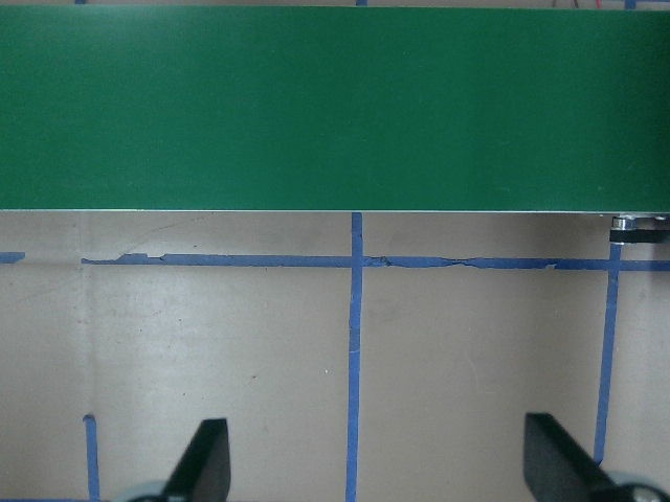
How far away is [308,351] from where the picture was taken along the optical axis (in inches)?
17.81

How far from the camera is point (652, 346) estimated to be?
457 mm

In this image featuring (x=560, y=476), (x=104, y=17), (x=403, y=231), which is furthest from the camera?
(x=403, y=231)

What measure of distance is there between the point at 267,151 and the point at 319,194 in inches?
1.98

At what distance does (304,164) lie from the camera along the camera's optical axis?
36.4cm

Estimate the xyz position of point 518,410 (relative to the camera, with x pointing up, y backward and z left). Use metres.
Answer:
(-0.151, -0.461, -0.172)

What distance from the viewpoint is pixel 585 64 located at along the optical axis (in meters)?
0.363

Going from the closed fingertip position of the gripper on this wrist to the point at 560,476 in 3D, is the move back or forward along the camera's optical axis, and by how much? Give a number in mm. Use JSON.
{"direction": "back", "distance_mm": 40}

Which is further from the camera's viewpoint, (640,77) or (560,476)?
(640,77)

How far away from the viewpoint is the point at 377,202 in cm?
36.6

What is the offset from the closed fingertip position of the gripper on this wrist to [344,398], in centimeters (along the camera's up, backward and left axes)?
(-8.1, -29.7, 0.4)

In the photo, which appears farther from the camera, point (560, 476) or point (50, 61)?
point (50, 61)

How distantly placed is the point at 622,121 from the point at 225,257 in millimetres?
342

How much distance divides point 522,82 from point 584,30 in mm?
59

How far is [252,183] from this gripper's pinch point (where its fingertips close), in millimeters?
242

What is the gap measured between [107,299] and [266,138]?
0.218 meters

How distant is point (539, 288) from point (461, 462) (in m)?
0.183

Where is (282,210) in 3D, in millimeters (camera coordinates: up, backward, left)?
(30, -365, 41)

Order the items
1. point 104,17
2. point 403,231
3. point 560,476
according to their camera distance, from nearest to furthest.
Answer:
point 560,476
point 104,17
point 403,231

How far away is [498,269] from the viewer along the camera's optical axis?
1.466 feet

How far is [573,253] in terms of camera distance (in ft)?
1.465

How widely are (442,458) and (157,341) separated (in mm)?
290

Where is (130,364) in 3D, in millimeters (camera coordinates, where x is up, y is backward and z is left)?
(-105, -451, 191)

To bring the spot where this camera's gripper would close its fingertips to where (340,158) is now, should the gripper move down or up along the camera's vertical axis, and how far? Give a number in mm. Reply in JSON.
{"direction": "up", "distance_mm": 127}

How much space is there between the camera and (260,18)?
1.168 feet

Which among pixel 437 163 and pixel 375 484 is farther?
pixel 375 484

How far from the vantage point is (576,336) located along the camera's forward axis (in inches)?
17.90
